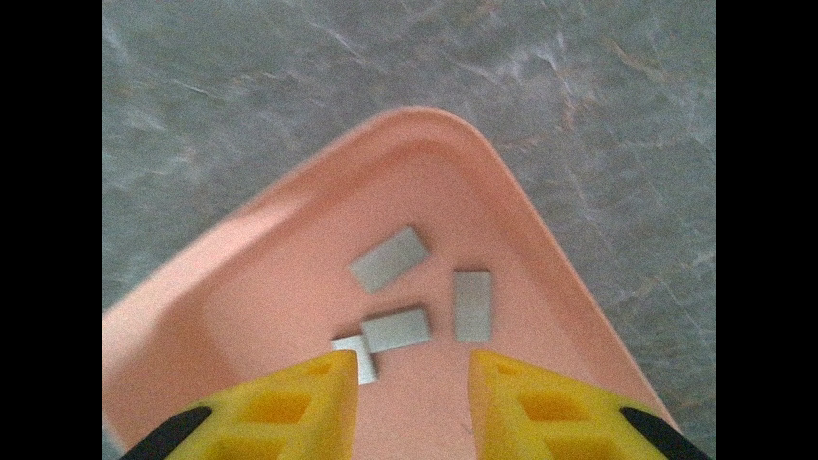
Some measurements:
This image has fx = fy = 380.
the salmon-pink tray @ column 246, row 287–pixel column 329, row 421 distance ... 0.091 m
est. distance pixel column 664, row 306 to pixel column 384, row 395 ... 0.107 m
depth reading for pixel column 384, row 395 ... 0.142 m
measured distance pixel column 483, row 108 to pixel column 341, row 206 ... 0.060 m
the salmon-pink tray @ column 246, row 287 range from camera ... 0.141 m
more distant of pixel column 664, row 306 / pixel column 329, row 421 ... Pixel column 664, row 306
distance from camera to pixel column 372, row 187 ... 0.132 m
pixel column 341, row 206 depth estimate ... 0.134 m
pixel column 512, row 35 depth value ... 0.125 m
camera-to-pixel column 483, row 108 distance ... 0.129 m
